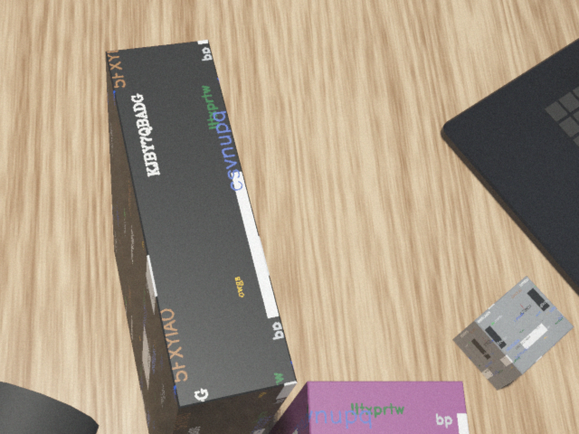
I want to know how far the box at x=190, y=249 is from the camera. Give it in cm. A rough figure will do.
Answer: around 40 cm
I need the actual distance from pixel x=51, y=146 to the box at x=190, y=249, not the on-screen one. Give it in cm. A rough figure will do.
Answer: around 35 cm
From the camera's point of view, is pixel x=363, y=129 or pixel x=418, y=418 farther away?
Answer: pixel x=363, y=129
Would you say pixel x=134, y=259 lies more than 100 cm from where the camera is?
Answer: no
